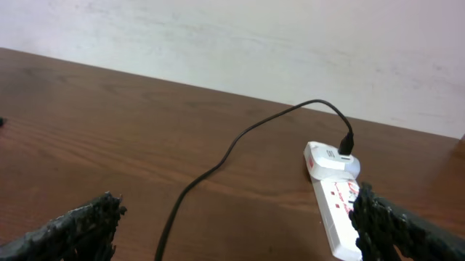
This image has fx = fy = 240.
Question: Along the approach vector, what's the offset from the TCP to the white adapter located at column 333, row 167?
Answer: ~19.9 centimetres

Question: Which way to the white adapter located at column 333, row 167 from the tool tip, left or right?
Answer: right

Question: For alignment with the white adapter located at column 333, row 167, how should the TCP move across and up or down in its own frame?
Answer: 13.9 centimetres to the right, 11.0 centimetres down

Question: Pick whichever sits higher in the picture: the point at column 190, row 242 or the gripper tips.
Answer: the gripper tips

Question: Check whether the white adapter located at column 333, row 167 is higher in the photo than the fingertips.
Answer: yes

